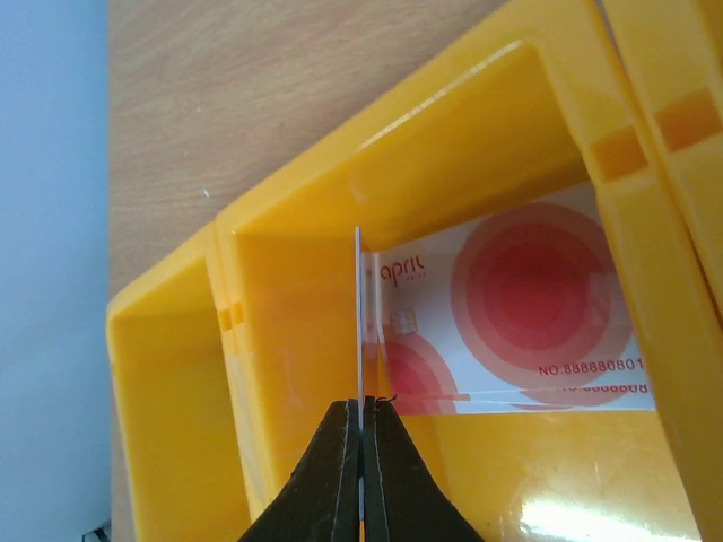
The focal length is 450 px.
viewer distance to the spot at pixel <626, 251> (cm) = 6.6
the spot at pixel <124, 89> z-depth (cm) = 41.0
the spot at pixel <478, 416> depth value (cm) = 16.6
